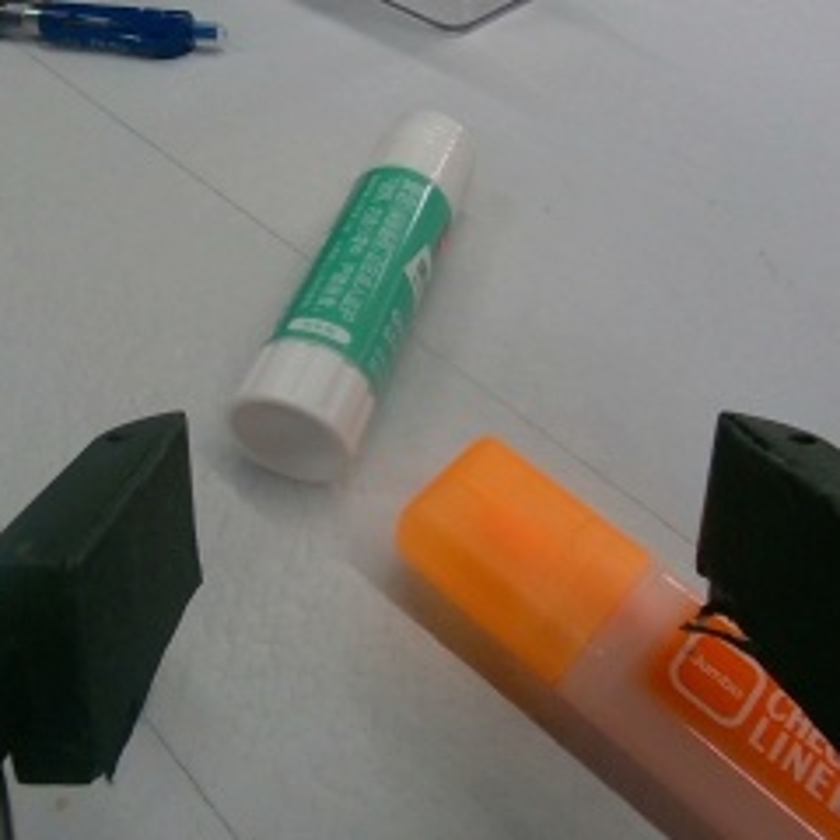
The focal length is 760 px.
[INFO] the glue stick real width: 0.02 m
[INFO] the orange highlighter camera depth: 0.12 m
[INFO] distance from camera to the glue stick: 0.15 m
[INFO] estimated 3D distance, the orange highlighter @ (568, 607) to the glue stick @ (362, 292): 0.07 m
